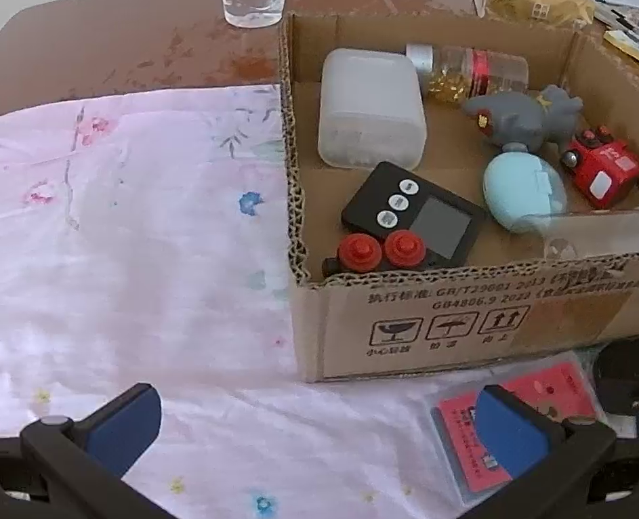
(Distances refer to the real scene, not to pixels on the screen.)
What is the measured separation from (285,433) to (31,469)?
0.14 metres

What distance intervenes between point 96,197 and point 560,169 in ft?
1.00

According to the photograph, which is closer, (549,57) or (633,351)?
(633,351)

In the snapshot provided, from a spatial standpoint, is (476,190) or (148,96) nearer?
(476,190)

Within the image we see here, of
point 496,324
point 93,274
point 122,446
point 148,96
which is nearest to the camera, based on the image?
point 122,446

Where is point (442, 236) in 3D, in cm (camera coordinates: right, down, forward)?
(6.4, -1.2, 25.8)

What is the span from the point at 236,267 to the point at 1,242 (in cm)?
15.5

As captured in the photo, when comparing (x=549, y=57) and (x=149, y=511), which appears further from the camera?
(x=549, y=57)

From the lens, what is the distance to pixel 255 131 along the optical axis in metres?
0.34

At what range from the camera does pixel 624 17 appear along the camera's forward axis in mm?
560

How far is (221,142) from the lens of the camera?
0.34m

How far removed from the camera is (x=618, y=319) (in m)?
0.22

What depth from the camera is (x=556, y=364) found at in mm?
229

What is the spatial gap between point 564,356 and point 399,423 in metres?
0.10

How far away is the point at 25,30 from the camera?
0.49 m

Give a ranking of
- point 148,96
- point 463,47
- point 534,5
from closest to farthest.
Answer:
1. point 463,47
2. point 148,96
3. point 534,5

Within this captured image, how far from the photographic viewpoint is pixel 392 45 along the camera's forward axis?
1.157 feet

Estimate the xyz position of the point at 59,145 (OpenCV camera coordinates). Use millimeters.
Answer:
(-190, -85, 330)

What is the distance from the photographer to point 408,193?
0.27 meters

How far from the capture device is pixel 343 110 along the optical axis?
272mm

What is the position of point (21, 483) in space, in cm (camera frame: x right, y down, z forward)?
(-6.0, 4.5, 8.1)

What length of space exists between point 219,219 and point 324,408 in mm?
130

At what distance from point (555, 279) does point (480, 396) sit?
0.08m
